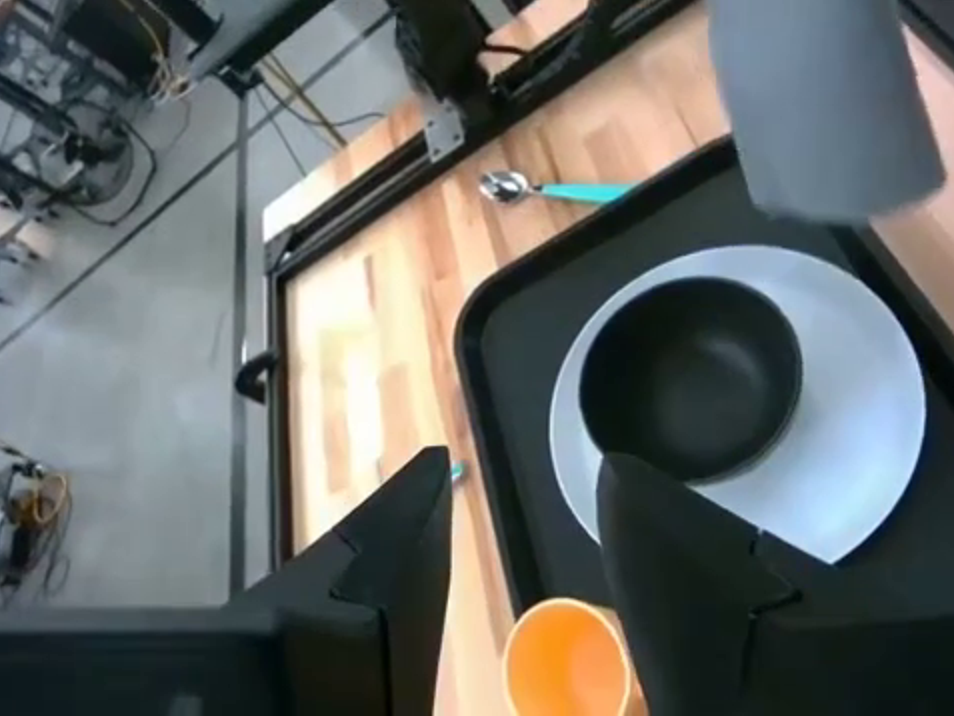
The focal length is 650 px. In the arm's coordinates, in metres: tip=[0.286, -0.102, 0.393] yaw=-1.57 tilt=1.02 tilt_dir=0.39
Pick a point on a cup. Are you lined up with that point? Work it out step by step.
Cup: at (569, 669)
Where the gripper would land if it went straight down: (821, 680)
Offset right in the image ≈ -0.155 m
Offset up in the image ≈ 0.015 m
Image right, in the arm's axes = (cos(yaw), sin(yaw)) = (cos(-1.57), sin(-1.57)) = (0.001, -1.000)
Image up, in the arm's axes = (-sin(yaw), cos(yaw)) = (1.000, 0.001)
Move = offset right · image right + offset up · image up = -0.155 · (0.001, -1.000) + 0.015 · (1.000, 0.001) = (0.015, 0.155) m
Target = tip + move = (0.286, -0.102) + (0.015, 0.155) = (0.301, 0.053) m
Distance to move = √(0.015² + 0.155²) = 0.156 m
Lined up (within 0.02 m)? 0.156 ≥ 0.02, so no
